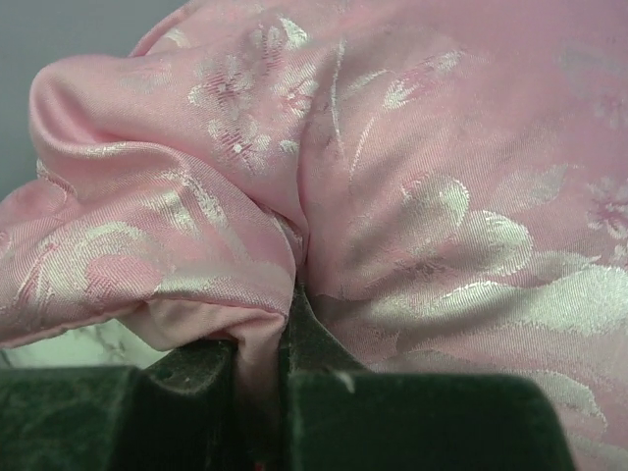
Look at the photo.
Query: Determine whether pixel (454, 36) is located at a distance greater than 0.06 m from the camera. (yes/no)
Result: Yes
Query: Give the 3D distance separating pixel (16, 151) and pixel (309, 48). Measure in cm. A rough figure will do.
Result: 62 cm
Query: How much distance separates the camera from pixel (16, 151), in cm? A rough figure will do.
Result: The depth is 57 cm.
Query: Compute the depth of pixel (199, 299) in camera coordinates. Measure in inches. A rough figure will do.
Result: Roughly 3 in from the viewpoint.
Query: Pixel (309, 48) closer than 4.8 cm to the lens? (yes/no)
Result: No
